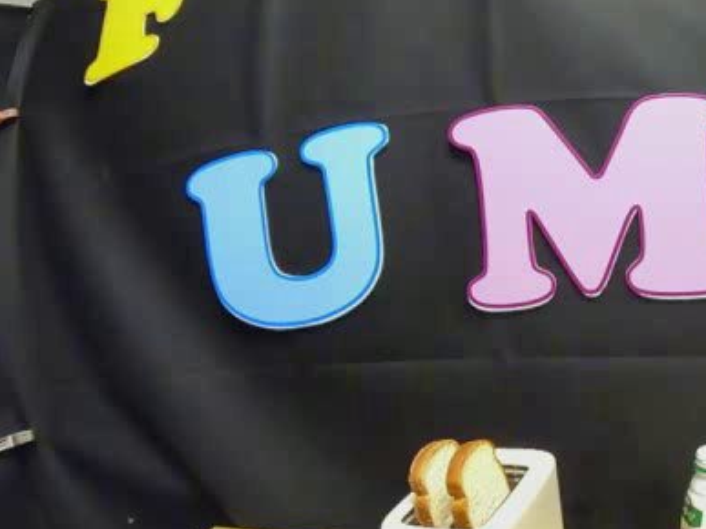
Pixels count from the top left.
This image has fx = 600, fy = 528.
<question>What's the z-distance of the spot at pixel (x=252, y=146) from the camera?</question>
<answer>89.5 cm.</answer>
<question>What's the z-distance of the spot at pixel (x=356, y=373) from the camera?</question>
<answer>81.7 cm.</answer>
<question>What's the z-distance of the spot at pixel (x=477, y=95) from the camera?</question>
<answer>76.9 cm.</answer>
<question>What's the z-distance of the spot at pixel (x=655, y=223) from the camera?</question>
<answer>68.4 cm.</answer>
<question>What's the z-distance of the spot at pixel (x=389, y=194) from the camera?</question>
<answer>80.7 cm.</answer>
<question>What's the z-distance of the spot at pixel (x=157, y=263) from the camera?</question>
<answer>95.4 cm.</answer>
